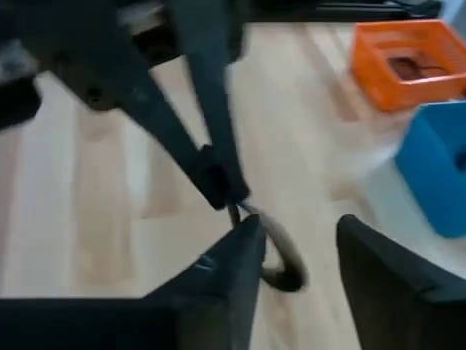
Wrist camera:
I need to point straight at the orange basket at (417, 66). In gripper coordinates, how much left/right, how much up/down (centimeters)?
It's 19.1 centimeters to the right and 3.9 centimeters up.
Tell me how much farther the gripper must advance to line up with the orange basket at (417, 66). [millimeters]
That'd be 386 millimeters.
